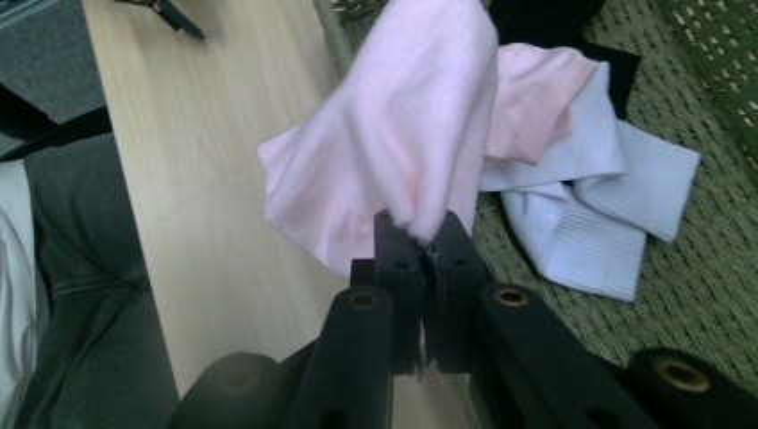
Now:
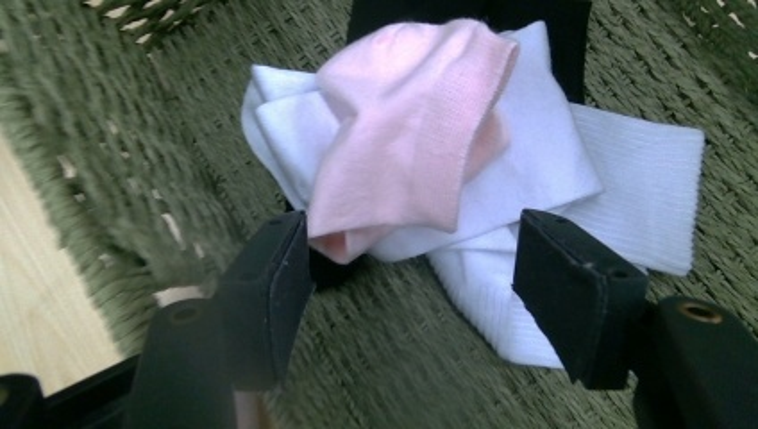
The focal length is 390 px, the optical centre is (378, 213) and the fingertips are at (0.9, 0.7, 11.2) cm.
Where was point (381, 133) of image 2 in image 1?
[506, 101]
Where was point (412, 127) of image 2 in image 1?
[524, 101]
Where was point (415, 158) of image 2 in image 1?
[522, 119]
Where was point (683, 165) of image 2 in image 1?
[682, 172]
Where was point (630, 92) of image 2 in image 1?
[656, 121]
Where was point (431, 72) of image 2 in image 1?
[542, 72]
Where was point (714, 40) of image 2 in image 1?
[718, 99]
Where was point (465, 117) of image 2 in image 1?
[559, 99]
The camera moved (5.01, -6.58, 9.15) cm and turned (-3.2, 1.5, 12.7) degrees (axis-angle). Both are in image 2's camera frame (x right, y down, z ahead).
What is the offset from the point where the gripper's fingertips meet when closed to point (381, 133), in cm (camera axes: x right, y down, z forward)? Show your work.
In image 1: (506, 101)
Lens distortion: small
With the camera's turn undone = (506, 101) rotated by (3.2, -1.5, -12.7) degrees = (467, 53)
Parallax in x = 467 - 381 = 86 px
Pixels from centre = 467 - 378 = 89 px
Depth = (focal length * move right - pixels from centre * move ahead) / parallax = (390 * 5.01 - 89 * 9.15) / 86 = (1953.9 - 814.35) / 86 = 1139.55 / 86 = 13.3 cm
Right of the camera = (x - centre x) * depth / focal length = (381 - 378) * 13.3 / 390 = 0.1 cm
Down from the camera = (y - centre y) * depth / focal length = (133 - 213) * 13.3 / 390 = -2.7 cm
Offset = (right, down, depth) - fingertips = (0.1, -2.7, 13.3) - (0.9, 0.7, 11.2) = (-0.8, -3.4, 2.1) cm
Between the fingers? no
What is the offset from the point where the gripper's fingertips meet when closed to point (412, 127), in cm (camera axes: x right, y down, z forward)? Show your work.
In image 1: (524, 101)
Lens distortion: small
With the camera's turn undone = (524, 101) rotated by (3.2, -1.5, -12.7) degrees = (485, 49)
Parallax in y = 49 - 127 = -78 px
Pixels from centre = 49 - 213 = -164 px
Depth = (focal length * move down - pixels from centre * move ahead) / parallax = (390 * (-6.58) - (-164) * 9.15) / (-78) = (-2566.2 - (-1500.6)) / (-78) = -1065.6 / (-78) = 13.7 cm
Right of the camera = (x - centre x) * depth / focal length = (412 - 378) * 13.7 / 390 = 1.2 cm
Down from the camera = (y - centre y) * depth / focal length = (127 - 213) * 13.7 / 390 = -3.0 cm
Offset = (right, down, depth) - fingertips = (1.2, -3.0, 13.7) - (0.9, 0.7, 11.2) = (0.3, -3.7, 2.5) cm
Between the fingers? no
